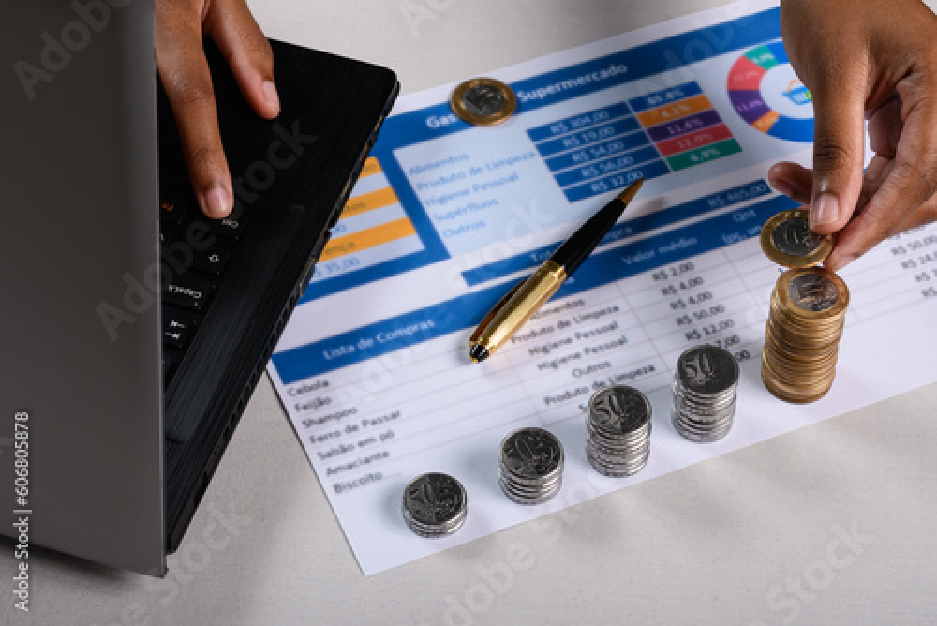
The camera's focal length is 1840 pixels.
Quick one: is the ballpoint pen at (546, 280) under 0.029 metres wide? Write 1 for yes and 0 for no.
1

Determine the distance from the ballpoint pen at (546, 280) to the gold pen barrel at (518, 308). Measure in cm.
2.1 centimetres.

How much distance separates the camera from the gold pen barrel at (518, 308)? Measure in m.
0.873 metres.

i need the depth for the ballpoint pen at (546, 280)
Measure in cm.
88.2 centimetres.

